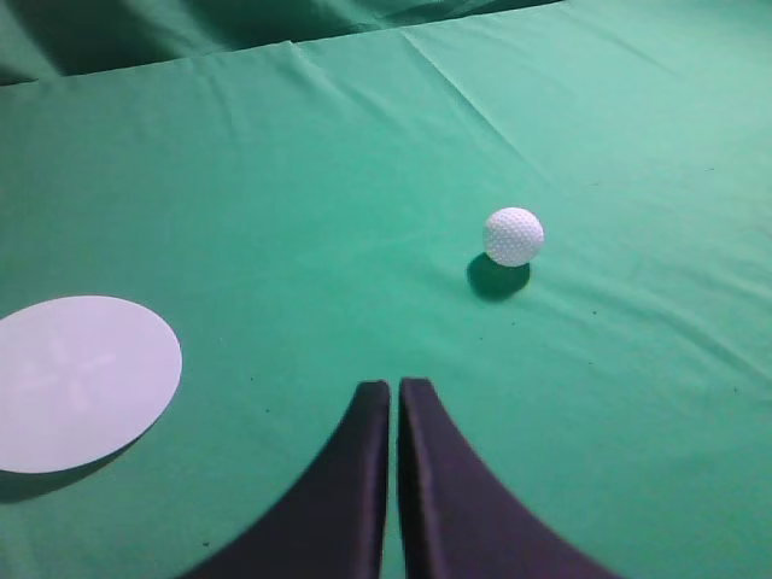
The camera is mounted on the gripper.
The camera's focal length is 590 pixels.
width of the ball: 3.7 cm
